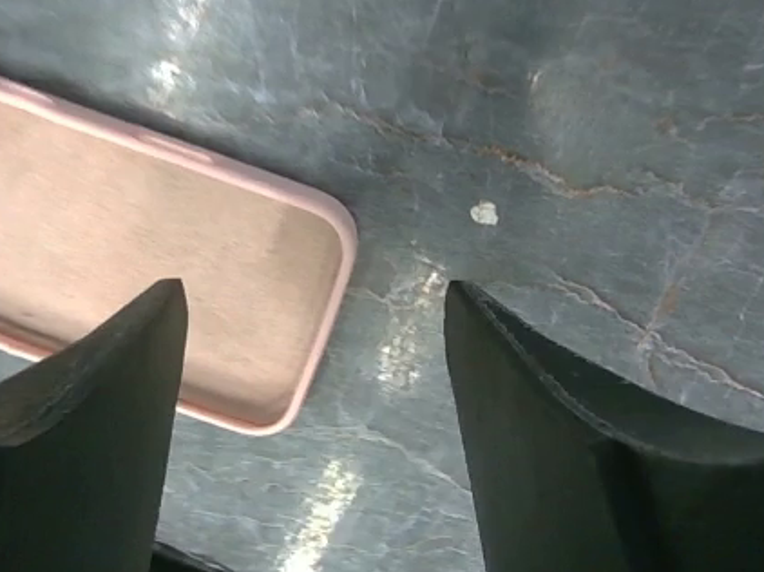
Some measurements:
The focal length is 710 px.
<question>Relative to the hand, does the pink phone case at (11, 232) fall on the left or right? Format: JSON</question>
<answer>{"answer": "left"}</answer>
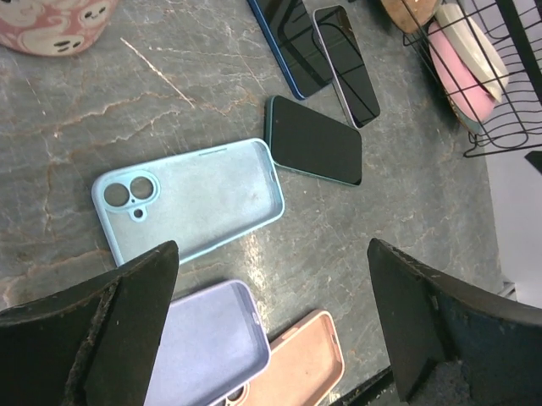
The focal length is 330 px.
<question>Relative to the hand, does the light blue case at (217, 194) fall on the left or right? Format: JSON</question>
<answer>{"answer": "left"}</answer>
